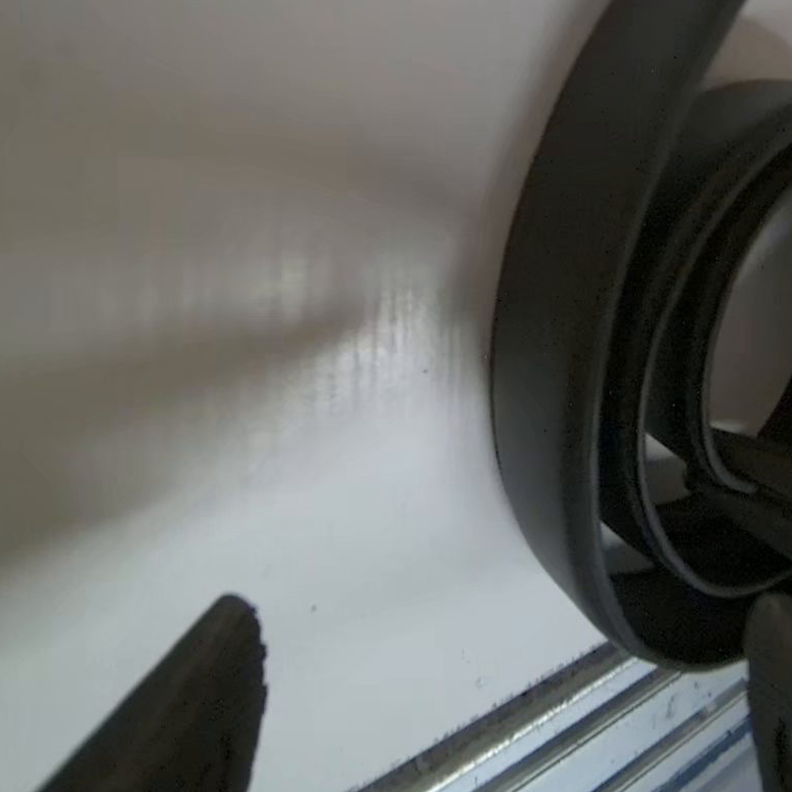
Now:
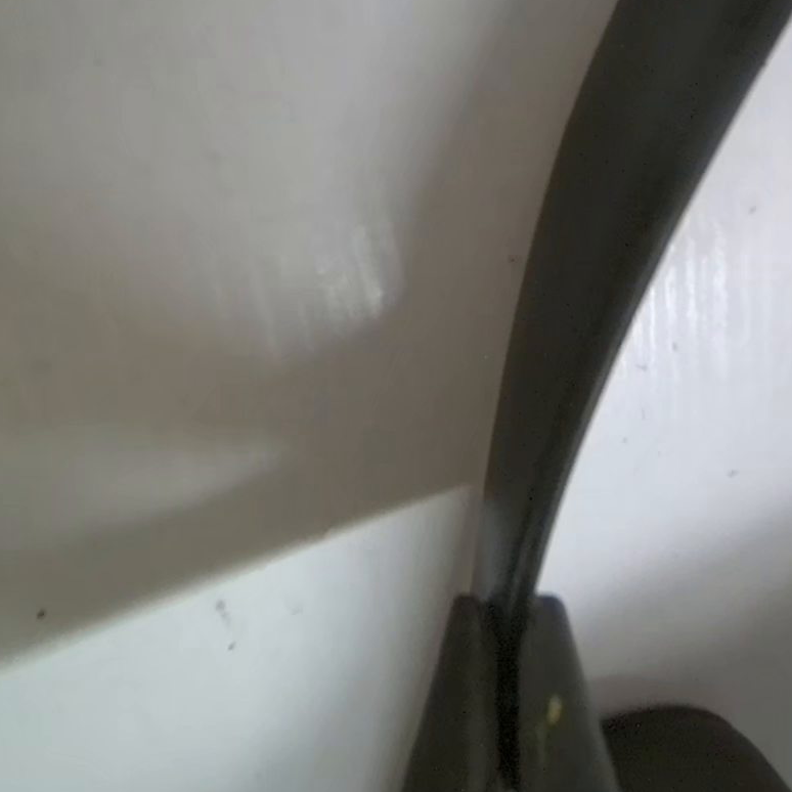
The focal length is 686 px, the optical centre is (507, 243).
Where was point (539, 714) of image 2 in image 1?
on the gripper
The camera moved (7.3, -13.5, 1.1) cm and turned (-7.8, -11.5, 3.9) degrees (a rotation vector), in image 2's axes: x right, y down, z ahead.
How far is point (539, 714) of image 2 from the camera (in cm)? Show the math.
In image 1: it moves with the camera, so can't triangulate
Estimated depth ≈ 7.1 cm
